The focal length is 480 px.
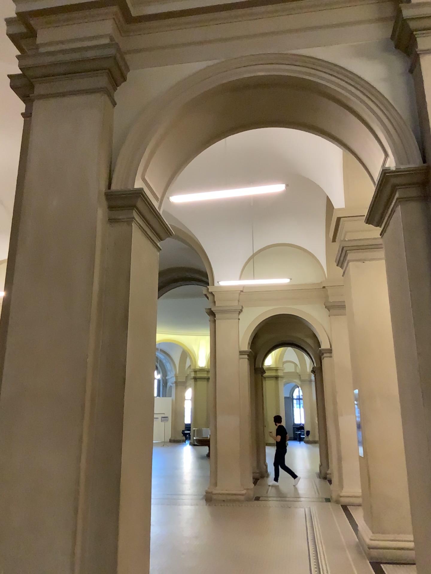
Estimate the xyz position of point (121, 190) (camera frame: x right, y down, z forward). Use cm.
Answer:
(-64, -62, 328)

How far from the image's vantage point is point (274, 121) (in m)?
3.90

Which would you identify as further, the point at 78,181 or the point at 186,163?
the point at 186,163

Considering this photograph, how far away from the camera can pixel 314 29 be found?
3.44 m

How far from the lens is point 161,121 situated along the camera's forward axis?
3.46 meters

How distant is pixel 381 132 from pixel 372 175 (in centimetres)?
50

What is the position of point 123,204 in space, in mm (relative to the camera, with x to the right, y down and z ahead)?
(-624, -526, 3270)

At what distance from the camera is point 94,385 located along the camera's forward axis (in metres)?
2.84

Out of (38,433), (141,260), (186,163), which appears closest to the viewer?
(38,433)

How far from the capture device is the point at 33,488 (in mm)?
2695

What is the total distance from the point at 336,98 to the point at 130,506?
299 centimetres

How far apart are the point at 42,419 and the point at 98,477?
47 centimetres

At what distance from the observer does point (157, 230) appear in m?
3.66

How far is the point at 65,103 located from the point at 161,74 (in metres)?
0.74

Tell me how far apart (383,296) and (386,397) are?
734 mm

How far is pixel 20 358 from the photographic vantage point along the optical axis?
116 inches

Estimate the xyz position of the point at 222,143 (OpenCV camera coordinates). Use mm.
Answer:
(66, -1194, 4148)

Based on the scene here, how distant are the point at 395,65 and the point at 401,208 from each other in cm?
104

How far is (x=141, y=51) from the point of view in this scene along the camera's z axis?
3.62 meters

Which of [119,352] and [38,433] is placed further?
[119,352]

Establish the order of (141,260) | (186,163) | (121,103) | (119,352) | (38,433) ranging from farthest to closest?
1. (186,163)
2. (121,103)
3. (141,260)
4. (119,352)
5. (38,433)

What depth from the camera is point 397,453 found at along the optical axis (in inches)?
125

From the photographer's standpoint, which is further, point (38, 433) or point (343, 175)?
point (343, 175)
